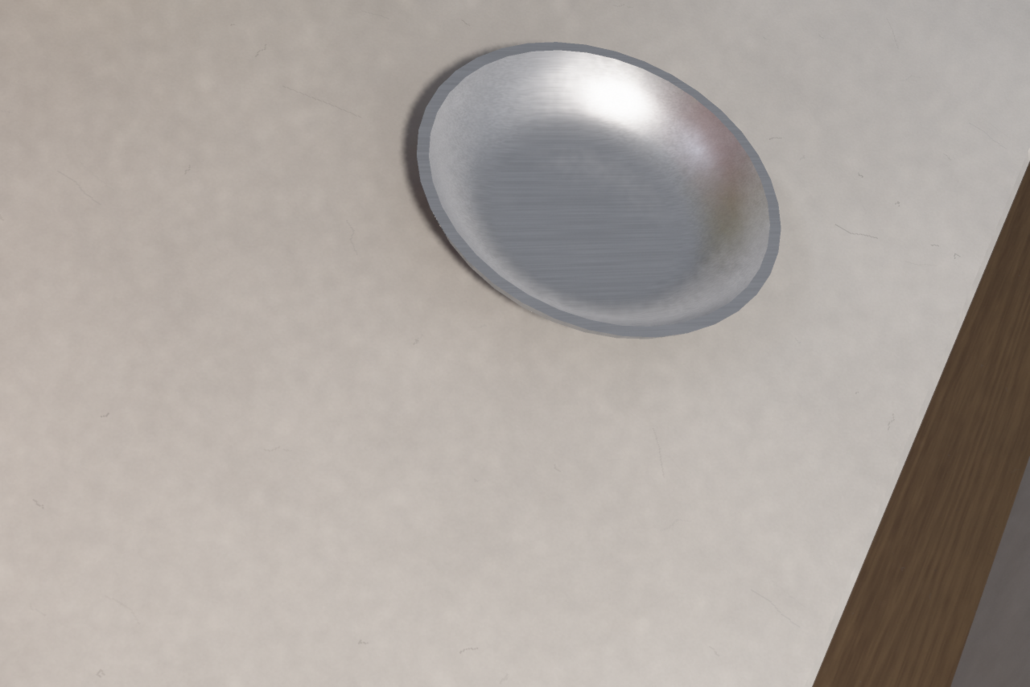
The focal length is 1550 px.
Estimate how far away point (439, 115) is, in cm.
38.4
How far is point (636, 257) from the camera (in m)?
0.394
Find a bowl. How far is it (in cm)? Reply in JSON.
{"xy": [598, 191], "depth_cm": 40.4}
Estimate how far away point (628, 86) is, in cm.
41.4
